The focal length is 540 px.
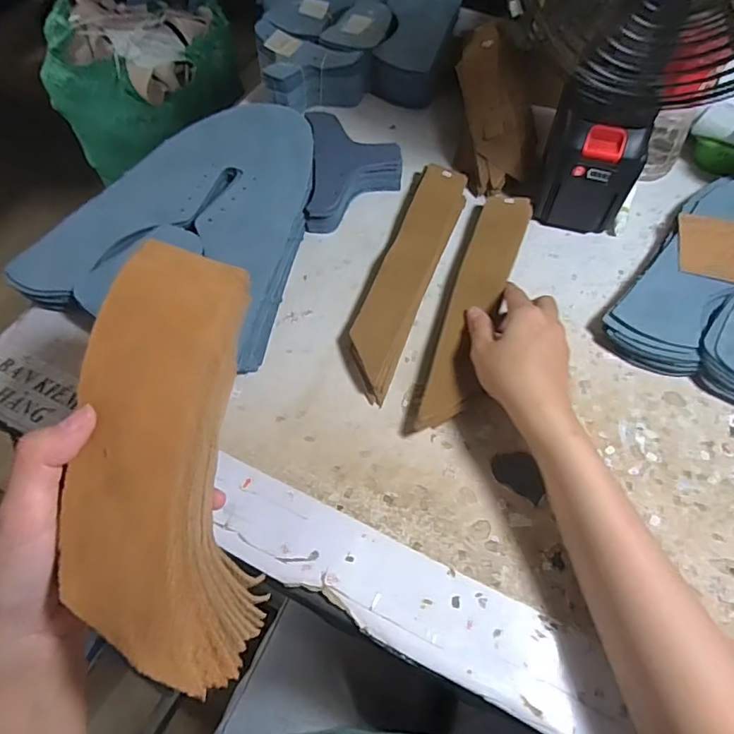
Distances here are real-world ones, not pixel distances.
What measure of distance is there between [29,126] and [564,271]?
2.194m

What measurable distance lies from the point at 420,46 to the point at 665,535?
1.714ft

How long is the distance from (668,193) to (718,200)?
0.045m

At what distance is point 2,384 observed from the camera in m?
0.427

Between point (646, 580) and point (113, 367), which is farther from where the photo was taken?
point (646, 580)

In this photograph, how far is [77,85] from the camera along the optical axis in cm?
100.1

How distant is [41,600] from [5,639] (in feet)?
0.068

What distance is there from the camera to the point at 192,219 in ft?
1.581

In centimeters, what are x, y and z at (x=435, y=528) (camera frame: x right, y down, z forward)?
(4.7, 11.2, 37.2)

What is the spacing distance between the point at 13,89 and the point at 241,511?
2.210m

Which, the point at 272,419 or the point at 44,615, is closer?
the point at 44,615

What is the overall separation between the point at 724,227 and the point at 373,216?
0.312 meters

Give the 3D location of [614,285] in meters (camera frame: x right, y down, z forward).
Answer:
(0.221, -0.073, 0.481)

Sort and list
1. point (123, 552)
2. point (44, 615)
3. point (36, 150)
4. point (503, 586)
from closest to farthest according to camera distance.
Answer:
point (123, 552)
point (44, 615)
point (503, 586)
point (36, 150)

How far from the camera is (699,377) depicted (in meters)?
0.429

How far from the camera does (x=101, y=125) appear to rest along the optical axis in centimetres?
105.7

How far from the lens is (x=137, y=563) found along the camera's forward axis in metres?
0.210

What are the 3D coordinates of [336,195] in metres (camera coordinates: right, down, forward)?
(-0.028, -0.159, 0.500)

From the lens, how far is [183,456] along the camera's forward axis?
0.721 feet

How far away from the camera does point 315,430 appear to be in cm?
40.8

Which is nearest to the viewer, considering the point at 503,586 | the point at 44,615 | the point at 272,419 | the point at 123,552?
the point at 123,552

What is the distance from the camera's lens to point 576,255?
499 mm

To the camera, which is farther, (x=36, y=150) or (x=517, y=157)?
(x=36, y=150)
